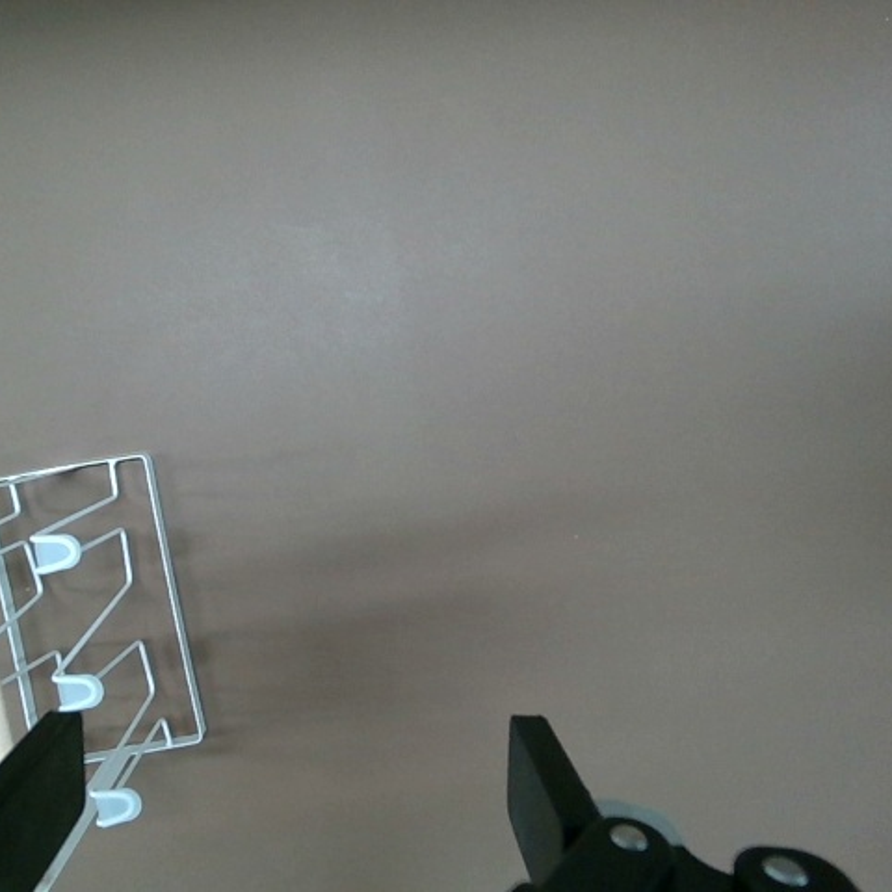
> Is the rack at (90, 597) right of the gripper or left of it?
My answer: left.
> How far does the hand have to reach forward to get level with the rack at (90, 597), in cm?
The rack at (90, 597): 37.3 cm.
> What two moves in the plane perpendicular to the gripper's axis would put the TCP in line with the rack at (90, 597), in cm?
The gripper should go 18.4 cm left and 7.9 cm down.
